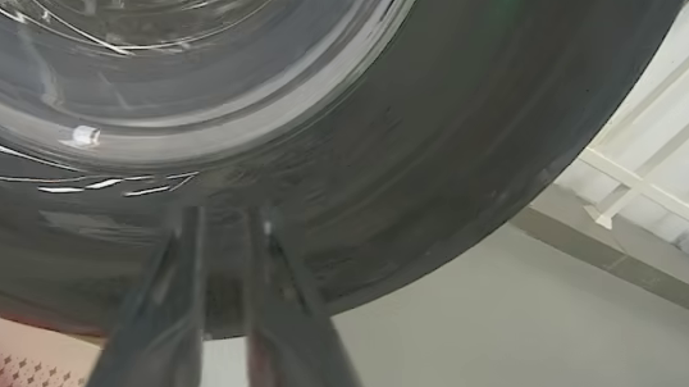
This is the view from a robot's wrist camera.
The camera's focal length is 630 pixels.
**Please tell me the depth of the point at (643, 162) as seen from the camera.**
1924 mm

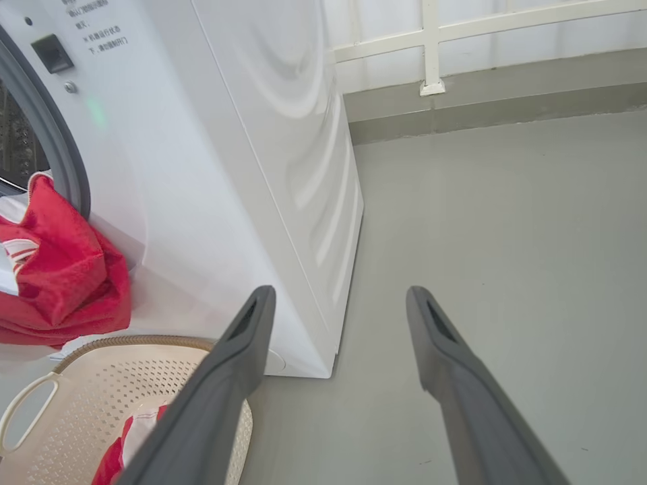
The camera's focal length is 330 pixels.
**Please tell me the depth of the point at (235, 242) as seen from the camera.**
310 mm

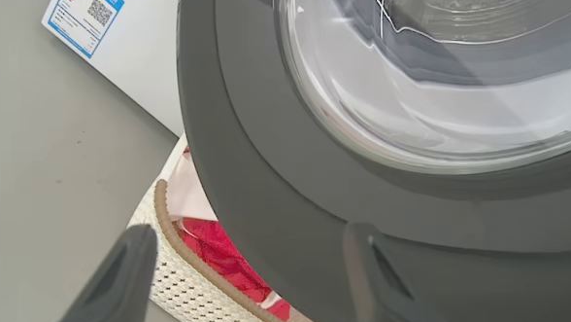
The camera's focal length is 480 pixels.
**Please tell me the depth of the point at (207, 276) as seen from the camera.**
450 mm

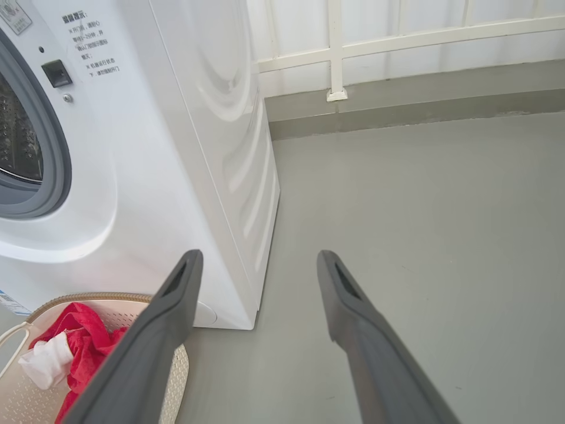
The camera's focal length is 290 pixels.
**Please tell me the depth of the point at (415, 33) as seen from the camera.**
1088 mm

